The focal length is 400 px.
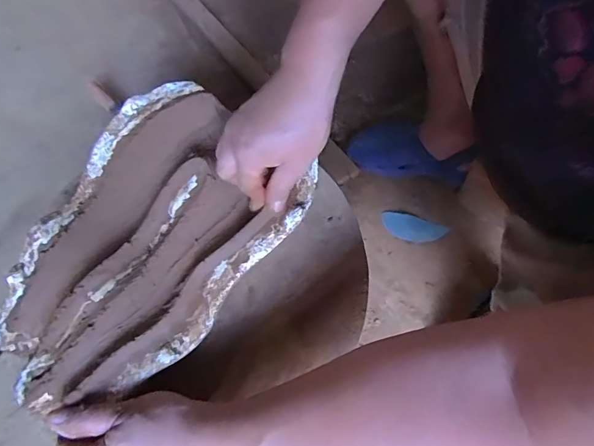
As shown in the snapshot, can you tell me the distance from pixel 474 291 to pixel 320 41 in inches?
20.07

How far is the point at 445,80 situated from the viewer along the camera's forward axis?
1.972ft

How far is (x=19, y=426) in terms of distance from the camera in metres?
0.665

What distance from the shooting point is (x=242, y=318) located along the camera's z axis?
0.427 meters

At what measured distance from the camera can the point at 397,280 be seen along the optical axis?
71.4cm

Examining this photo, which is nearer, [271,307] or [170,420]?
[170,420]

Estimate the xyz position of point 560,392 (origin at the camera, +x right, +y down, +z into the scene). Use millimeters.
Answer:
(130, 84, 197)

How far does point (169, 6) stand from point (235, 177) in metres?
0.786

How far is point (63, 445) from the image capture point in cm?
34.3

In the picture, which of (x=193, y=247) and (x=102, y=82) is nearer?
(x=193, y=247)

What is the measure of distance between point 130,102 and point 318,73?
0.230m

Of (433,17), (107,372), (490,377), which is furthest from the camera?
(433,17)

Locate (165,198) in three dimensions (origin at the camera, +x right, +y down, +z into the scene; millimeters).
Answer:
(-140, -26, 428)

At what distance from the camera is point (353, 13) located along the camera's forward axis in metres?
0.336

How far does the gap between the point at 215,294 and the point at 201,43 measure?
28.60 inches

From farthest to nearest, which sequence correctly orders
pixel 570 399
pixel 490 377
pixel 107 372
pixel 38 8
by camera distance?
pixel 38 8
pixel 107 372
pixel 490 377
pixel 570 399

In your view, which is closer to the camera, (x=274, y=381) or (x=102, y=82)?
(x=274, y=381)

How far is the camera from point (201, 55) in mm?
907

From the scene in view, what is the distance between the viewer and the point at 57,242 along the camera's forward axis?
15.69 inches

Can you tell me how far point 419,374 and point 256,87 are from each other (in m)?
0.777

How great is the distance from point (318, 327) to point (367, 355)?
0.123m

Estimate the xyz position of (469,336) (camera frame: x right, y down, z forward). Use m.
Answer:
(0.109, 0.072, 0.252)

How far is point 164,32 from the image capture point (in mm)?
955
